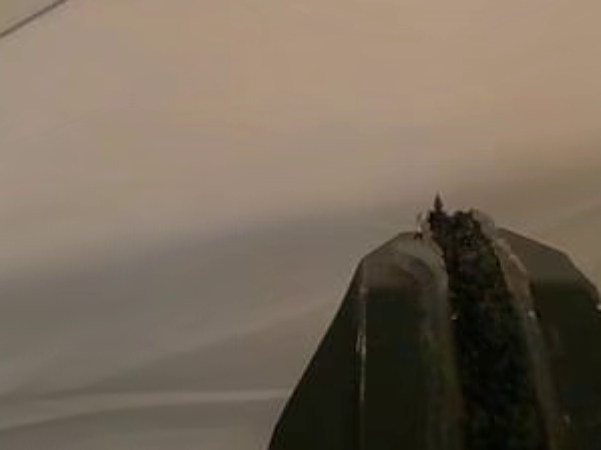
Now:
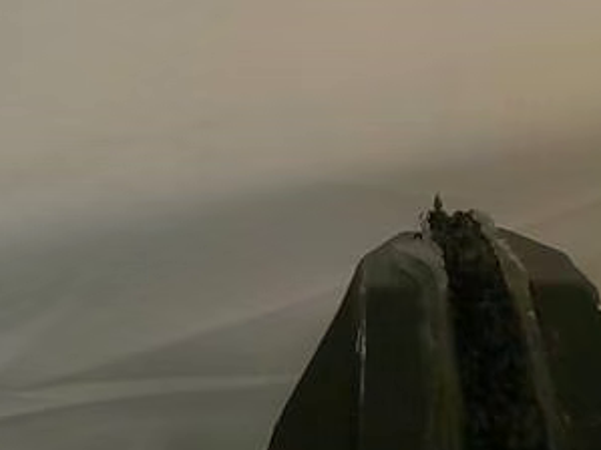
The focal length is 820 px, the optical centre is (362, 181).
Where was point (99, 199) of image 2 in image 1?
[116, 235]
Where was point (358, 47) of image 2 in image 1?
[329, 110]
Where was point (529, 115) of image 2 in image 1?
[467, 164]
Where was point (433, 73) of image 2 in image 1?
[389, 131]
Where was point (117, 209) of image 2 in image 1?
[131, 243]
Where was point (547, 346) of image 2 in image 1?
on the gripper
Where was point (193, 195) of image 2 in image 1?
[194, 231]
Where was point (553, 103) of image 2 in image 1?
[486, 154]
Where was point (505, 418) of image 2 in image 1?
on the gripper
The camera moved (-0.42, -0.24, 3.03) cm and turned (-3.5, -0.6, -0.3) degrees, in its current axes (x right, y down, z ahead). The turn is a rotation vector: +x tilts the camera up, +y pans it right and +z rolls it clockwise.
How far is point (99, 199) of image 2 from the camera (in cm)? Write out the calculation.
Match in image 1: (116, 235)
Lens distortion: small
With the camera's turn undone = (116, 235) rotated by (3.5, 0.6, 0.3) degrees = (126, 183)
Parallax in x = 126 − 99 = 27 px
Pixels from centre = 126 − 362 = -236 px
Depth = (focal length × move right − pixels from centre × move ahead) / parallax = (820 × (-0.42) − (-236) × 3.03) / 27 = (-344.4 − (-715.08)) / 27 = 370.68 / 27 = 13.7 cm
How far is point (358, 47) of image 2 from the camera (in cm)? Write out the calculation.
Match in image 1: (329, 110)
Lens distortion: small
With the camera's turn undone = (329, 110) rotated by (3.5, 0.6, 0.3) degrees = (338, 59)
Parallax in x = 338 − 358 = -20 px
Pixels from centre = 338 − 362 = -24 px
Depth = (focal length × move right − pixels from centre × move ahead) / parallax = (820 × (-0.42) − (-24) × 3.03) / (-20) = (-344.4 − (-72.72)) / (-20) = -271.68 / (-20) = 13.6 cm
